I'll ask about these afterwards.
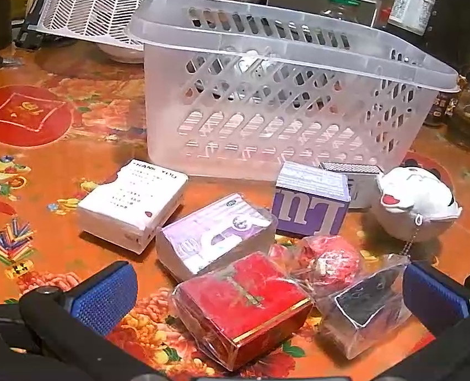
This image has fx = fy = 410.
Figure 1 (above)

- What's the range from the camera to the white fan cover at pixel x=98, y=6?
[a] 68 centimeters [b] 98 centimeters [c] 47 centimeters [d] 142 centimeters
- [c] 47 centimeters
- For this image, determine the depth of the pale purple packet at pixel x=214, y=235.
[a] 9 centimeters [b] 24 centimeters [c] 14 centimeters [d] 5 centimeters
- [b] 24 centimeters
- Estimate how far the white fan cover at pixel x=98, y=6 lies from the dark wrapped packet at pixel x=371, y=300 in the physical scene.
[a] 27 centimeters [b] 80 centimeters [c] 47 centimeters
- [c] 47 centimeters
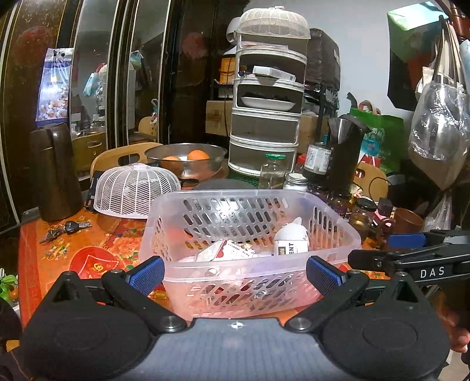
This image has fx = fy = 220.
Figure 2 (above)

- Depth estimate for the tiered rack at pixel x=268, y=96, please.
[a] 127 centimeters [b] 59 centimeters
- [b] 59 centimeters
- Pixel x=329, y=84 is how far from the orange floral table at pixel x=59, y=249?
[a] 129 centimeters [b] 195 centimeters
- [a] 129 centimeters
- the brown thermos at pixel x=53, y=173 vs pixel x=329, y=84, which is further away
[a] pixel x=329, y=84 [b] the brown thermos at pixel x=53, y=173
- [a] pixel x=329, y=84
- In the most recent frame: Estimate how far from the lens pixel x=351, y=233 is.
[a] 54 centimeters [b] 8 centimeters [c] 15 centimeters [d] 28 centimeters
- [d] 28 centimeters
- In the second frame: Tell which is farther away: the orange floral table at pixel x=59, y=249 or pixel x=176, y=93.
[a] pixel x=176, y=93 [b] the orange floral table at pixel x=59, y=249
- [a] pixel x=176, y=93
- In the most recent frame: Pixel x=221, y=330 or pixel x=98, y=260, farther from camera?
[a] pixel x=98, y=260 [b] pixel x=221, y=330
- [a] pixel x=98, y=260
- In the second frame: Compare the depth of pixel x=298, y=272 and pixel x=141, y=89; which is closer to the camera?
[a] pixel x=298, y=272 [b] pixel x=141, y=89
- [a] pixel x=298, y=272
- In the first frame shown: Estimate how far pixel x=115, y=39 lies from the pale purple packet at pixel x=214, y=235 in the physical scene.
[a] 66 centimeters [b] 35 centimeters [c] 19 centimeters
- [b] 35 centimeters
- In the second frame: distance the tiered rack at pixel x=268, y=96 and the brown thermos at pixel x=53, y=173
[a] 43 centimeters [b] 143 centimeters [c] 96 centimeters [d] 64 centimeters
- [d] 64 centimeters
